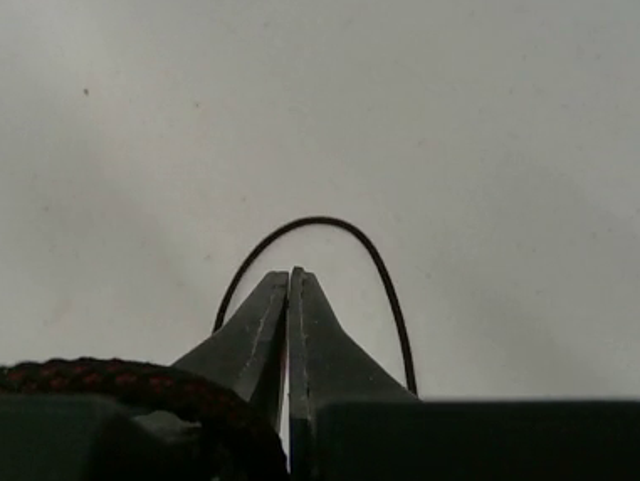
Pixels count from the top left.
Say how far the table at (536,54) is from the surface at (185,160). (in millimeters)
244
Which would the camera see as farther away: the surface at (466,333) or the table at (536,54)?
table at (536,54)
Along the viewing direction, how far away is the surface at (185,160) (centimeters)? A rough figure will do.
46
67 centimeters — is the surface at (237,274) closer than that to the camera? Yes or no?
Yes.
